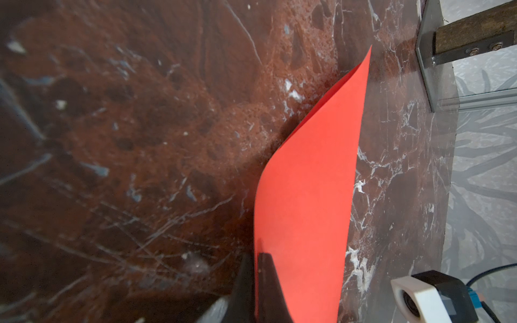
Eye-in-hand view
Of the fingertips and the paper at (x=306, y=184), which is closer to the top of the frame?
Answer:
The paper at (x=306, y=184)
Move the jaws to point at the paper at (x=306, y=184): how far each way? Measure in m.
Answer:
Right: 0.031 m, up: 0.023 m
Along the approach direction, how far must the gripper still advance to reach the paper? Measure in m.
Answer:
0.035 m
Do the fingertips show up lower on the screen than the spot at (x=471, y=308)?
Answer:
No
